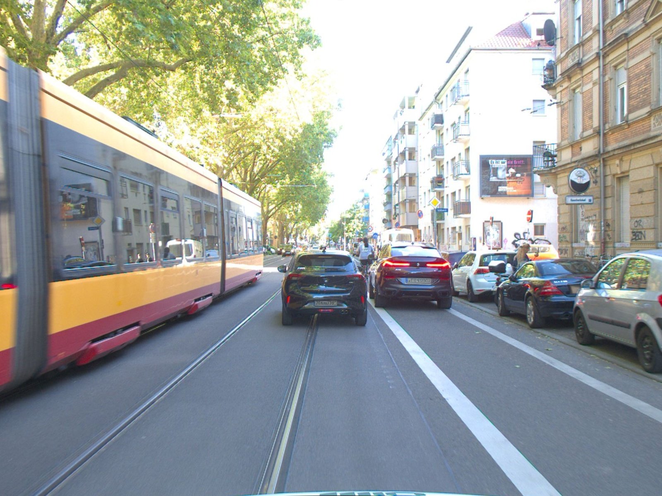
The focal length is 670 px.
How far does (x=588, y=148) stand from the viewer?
1028 inches

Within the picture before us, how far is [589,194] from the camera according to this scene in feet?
82.5

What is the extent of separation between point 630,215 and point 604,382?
1738 centimetres

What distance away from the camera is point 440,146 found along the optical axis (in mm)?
58719

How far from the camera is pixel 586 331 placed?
1095 centimetres

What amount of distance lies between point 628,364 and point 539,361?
3.81 ft

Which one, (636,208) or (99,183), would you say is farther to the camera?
(636,208)

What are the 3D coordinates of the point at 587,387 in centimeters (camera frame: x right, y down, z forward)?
(293, 152, 762)

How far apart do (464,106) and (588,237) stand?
84.8 ft

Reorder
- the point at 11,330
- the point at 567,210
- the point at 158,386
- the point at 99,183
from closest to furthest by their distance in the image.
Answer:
the point at 11,330, the point at 158,386, the point at 99,183, the point at 567,210

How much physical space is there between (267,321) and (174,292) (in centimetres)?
258

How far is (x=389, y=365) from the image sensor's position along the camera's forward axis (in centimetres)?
886

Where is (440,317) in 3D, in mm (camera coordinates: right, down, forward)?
(2491, 1503, 15153)

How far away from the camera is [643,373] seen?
28.3 ft

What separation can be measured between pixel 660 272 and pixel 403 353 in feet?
11.9

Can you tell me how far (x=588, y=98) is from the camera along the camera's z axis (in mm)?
25968

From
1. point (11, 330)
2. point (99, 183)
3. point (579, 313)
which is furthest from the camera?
point (579, 313)

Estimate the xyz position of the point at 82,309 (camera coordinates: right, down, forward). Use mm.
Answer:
(-2794, 659, 7558)

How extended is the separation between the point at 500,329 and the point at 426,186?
5611 cm

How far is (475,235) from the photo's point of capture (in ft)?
153

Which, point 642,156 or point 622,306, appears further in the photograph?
point 642,156

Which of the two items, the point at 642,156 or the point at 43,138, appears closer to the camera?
the point at 43,138

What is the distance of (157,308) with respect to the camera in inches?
424
